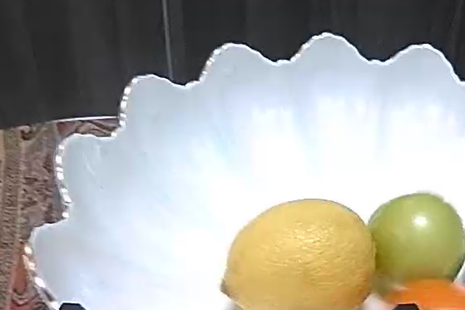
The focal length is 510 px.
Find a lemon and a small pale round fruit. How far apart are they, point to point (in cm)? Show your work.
Lemon: pixel (301, 265), depth ≈ 18.7 cm
Small pale round fruit: pixel (417, 231), depth ≈ 20.6 cm
Offset across the image ≈ 5.3 cm
Depth offset = 20.6 − 18.7 = 1.9 cm
Straight-line distance = √(offset across the image² + depth offset²) = √(5.3² + 1.9²) = 5.6 cm
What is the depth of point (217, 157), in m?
0.29
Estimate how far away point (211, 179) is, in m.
0.28
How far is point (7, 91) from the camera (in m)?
0.67
